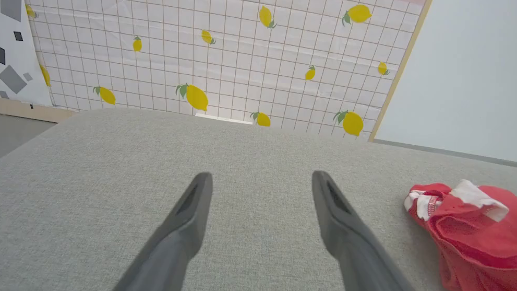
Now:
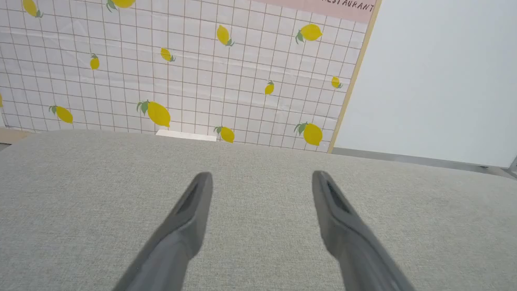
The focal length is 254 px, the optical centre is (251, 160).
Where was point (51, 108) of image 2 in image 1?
[95, 89]
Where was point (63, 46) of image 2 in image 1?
[108, 27]
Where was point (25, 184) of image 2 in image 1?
[81, 158]
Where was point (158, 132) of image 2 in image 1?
[195, 116]
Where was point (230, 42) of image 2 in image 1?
[273, 24]
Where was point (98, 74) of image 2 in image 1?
[140, 56]
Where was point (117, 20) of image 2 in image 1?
[160, 1]
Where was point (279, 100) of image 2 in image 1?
[319, 86]
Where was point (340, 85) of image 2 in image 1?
[387, 71]
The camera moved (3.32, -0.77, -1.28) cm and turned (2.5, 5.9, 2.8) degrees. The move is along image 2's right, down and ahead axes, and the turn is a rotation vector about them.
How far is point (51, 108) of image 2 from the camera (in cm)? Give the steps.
In image 1: (95, 89)
Lens distortion: small
With the camera's turn undone = (95, 89) rotated by (-2.5, -5.9, -2.8) degrees = (55, 105)
Disparity in x = 55 - 51 = 4 px, too small to triangulate
Depth ≈ 88.9 cm
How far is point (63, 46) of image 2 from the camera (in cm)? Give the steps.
In image 1: (108, 27)
Lens distortion: small
With the camera's turn undone = (108, 27) rotated by (-2.5, -5.9, -2.8) degrees = (68, 40)
Disparity in y = 40 - 46 = -6 px, too small to triangulate
Depth ≈ 79.0 cm
